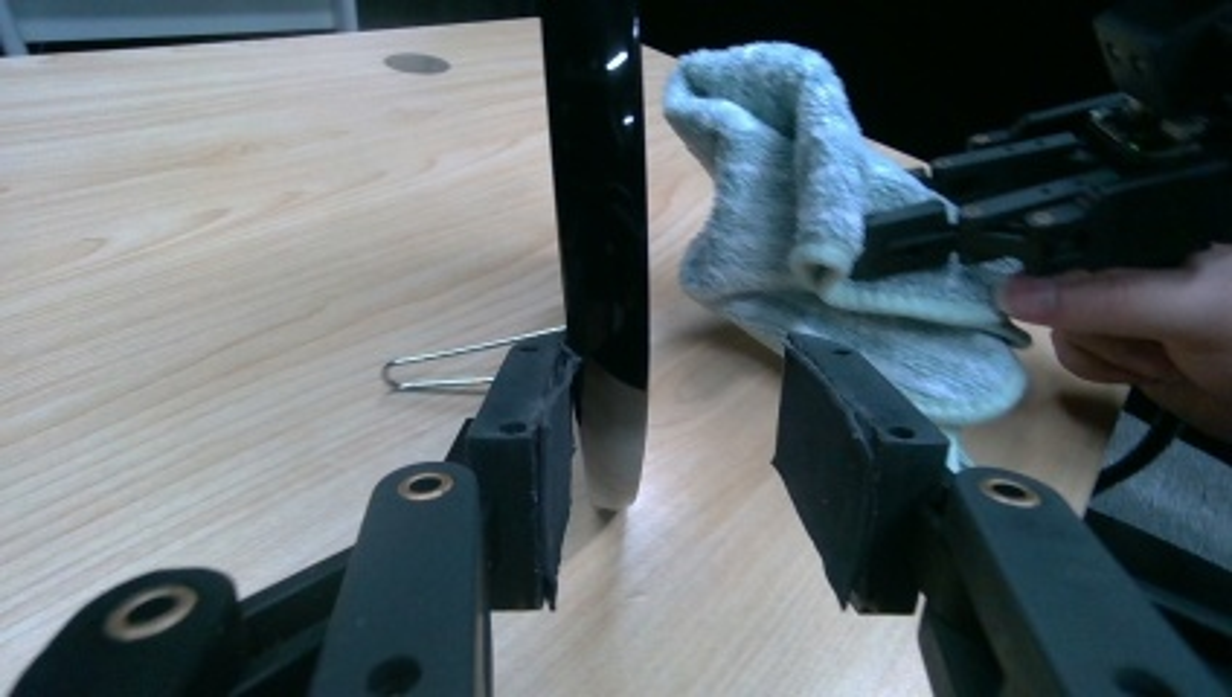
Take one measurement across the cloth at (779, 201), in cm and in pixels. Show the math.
Real size: about 17.7 cm
Opposite edges: (668, 83), (985, 419)
Apparent size = sqrt((985 - 668)^2 + (419 - 83)^2) = 462 px
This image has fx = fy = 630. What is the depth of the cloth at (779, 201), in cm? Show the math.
Distance from the camera = focal length * real size / apparent size = 630 * 17.7 / 462 = 24.1 cm
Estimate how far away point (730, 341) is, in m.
0.285
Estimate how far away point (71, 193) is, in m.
0.290
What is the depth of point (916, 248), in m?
0.227
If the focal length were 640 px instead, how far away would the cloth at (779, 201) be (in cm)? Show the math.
Distance from the camera = focal length * real size / apparent size = 640 * 17.7 / 462 = 24.5 cm
